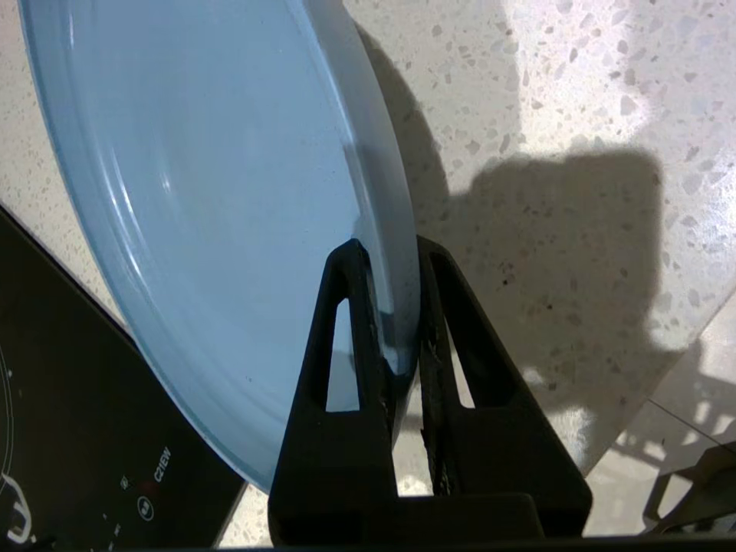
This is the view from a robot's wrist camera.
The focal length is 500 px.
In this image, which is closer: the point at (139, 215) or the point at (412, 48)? The point at (412, 48)
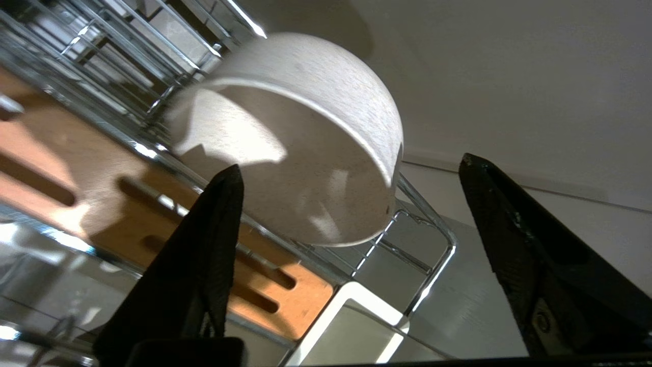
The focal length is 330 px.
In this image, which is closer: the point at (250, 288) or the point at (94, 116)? The point at (94, 116)
